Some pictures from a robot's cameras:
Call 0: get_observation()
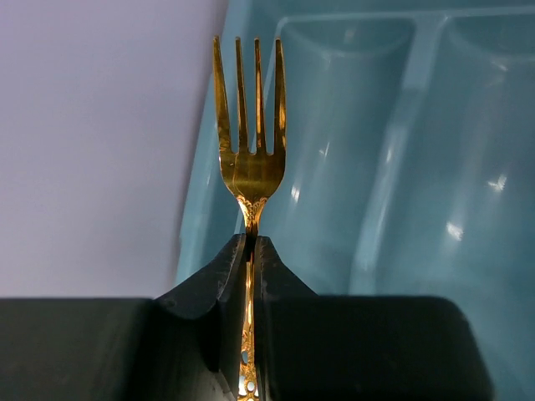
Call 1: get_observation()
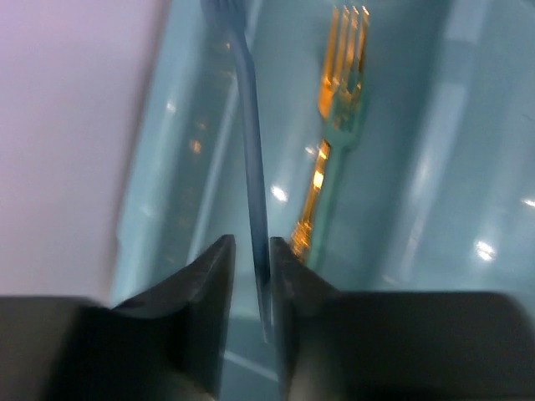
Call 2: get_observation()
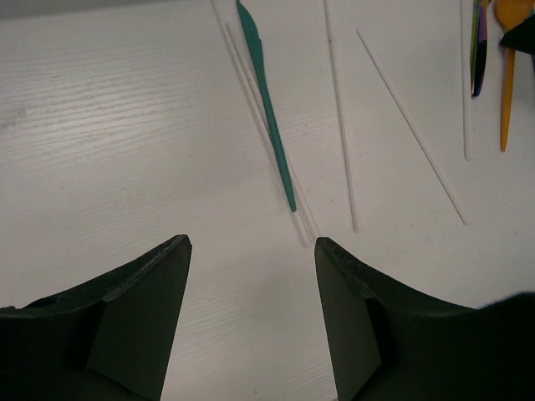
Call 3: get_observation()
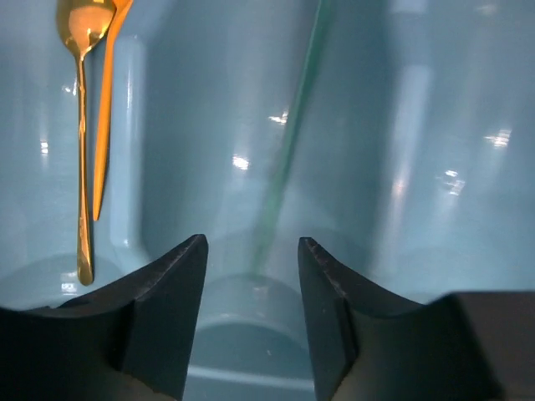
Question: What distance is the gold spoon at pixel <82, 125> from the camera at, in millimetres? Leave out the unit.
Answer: 194

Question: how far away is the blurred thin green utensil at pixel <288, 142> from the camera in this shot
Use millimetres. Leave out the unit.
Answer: 192

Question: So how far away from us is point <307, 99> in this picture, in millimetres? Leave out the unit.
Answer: 187

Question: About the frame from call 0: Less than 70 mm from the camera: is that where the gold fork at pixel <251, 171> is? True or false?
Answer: false

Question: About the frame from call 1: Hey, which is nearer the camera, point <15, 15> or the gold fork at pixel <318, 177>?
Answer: point <15, 15>

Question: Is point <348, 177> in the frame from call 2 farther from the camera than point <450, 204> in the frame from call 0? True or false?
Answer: true

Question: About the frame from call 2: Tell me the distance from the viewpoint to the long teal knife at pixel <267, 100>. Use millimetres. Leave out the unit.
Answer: 288

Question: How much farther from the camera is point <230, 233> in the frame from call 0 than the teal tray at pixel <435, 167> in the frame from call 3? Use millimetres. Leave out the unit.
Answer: 84

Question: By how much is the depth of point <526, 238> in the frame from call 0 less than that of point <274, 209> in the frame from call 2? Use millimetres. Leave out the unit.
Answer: 97

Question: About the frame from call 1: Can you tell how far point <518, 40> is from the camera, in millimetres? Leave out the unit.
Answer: 165

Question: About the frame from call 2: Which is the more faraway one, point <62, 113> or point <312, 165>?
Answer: point <312, 165>

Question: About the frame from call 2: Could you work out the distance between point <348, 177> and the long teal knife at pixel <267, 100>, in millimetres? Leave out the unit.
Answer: 105

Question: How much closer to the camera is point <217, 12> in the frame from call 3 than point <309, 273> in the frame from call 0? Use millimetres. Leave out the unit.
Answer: 82

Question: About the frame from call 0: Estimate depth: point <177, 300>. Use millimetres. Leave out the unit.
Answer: 76

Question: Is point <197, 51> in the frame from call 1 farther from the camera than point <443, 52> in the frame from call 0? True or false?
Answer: false

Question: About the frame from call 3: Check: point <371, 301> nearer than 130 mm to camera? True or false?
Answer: true

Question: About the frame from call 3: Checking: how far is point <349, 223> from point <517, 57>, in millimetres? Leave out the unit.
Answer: 130

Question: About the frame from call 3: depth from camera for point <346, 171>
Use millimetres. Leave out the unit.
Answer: 193

